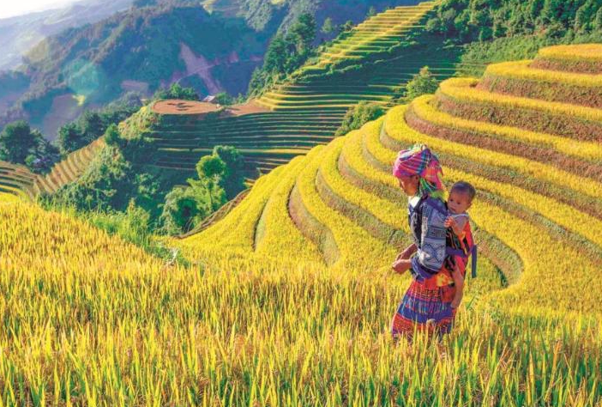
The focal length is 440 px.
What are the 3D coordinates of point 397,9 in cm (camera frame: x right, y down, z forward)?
(1503, -3025, 6903)

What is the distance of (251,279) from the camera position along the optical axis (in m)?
5.04

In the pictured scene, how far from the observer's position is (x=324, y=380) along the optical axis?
105 inches

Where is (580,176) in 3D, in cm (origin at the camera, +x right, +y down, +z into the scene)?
(876, -85, 1383)

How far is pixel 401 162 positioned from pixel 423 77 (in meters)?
42.4

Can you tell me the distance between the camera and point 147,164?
50.4 meters

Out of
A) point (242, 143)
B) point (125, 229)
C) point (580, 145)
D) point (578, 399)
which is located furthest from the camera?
point (242, 143)

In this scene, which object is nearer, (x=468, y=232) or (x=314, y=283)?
(x=468, y=232)

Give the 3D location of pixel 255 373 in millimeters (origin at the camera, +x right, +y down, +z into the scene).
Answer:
(-290, 1078, 2804)

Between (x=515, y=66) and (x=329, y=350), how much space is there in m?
20.6

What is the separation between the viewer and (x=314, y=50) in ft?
232

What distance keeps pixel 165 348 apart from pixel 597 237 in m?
12.5

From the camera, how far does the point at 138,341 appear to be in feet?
11.0

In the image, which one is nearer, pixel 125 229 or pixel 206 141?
pixel 125 229

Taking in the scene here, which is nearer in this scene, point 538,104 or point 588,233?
point 588,233

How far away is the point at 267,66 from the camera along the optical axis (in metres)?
73.6

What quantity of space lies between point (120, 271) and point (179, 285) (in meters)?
0.89

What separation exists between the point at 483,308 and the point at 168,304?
3.34 metres

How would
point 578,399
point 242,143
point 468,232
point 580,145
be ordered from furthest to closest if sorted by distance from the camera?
point 242,143
point 580,145
point 468,232
point 578,399

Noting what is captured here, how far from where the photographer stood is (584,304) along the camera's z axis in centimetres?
1081

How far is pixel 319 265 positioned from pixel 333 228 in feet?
33.7

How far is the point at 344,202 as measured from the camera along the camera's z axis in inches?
680

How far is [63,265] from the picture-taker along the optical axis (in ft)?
17.7
